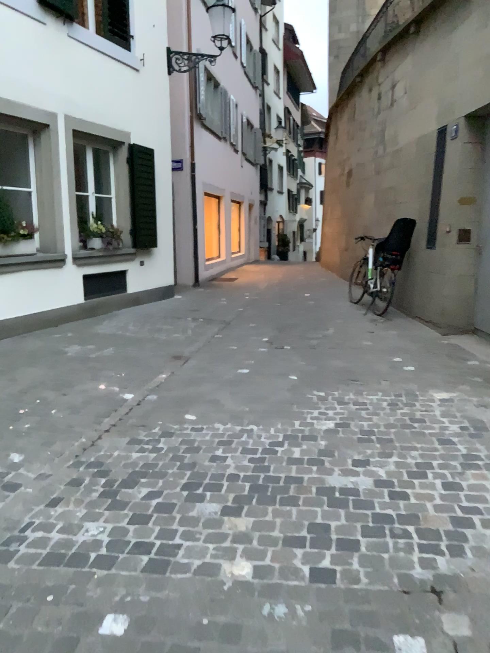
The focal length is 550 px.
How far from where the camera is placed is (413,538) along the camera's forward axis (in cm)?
223

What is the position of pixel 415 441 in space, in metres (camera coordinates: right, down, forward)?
(1.00, 0.71, 3.18)

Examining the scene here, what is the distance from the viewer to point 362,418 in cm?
360

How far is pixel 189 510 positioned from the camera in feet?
8.30

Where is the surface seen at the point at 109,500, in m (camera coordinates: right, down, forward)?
(-0.65, 0.87, 2.64)

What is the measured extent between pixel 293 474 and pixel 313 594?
3.06 feet

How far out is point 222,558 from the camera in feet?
7.08

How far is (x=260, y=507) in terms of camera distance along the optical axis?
2531mm

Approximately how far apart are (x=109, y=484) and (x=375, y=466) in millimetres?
1386

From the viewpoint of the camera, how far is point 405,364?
15.8 feet

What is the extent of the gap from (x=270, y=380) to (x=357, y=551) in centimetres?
241

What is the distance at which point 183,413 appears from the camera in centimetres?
381

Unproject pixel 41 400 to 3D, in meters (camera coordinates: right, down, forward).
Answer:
(-1.50, 0.60, 4.03)

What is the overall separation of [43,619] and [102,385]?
2.65m

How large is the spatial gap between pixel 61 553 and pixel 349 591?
3.78ft

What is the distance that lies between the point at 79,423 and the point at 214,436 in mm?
948

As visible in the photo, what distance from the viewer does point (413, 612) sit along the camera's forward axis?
183 cm

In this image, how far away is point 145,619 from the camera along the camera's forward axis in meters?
1.83
